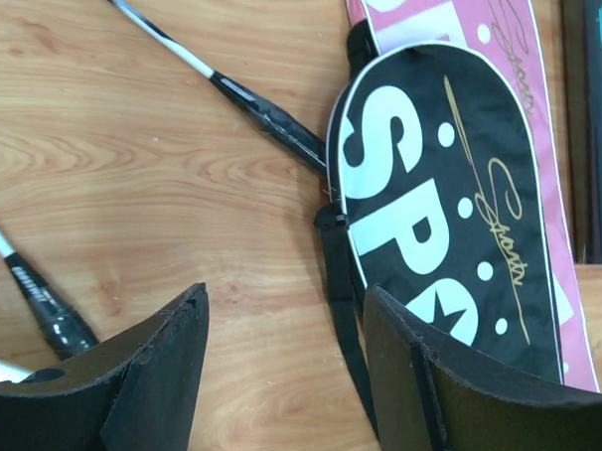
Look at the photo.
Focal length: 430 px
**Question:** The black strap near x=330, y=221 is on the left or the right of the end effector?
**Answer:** right

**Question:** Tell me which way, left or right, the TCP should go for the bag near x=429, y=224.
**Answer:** right

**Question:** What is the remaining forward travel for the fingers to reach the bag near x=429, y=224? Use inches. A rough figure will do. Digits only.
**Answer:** 7

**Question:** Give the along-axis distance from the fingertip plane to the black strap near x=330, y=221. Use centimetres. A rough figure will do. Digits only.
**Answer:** 15

